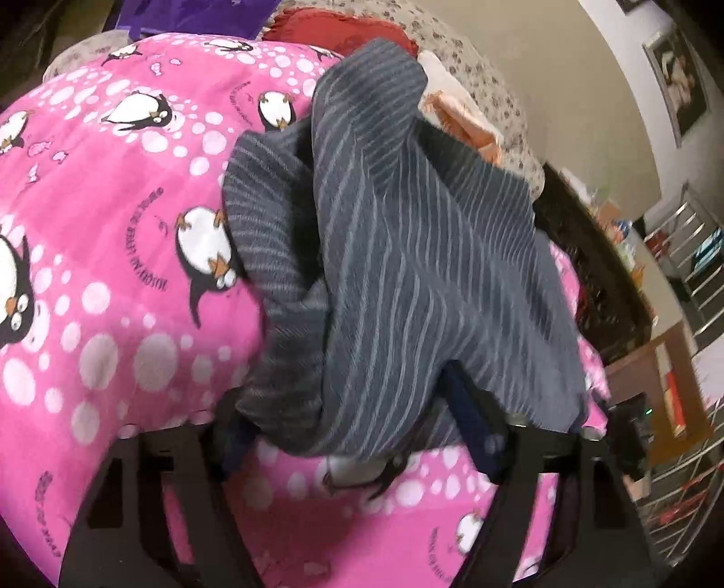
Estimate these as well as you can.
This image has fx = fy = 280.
Q: Could you tell me how far apart the spot at pixel (232, 266) and the spot at pixel (181, 297) really are (cm)? Digits only.
A: 3.1
Q: Could you tell me how far apart the spot at pixel (192, 203) and the spot at pixel (562, 184) really are (cm)? Digits only.
A: 146.8
Q: Could you tell me how far apart the spot at pixel (362, 516) and the spot at pixel (308, 211) really are (cm)? Digits only.
A: 15.1
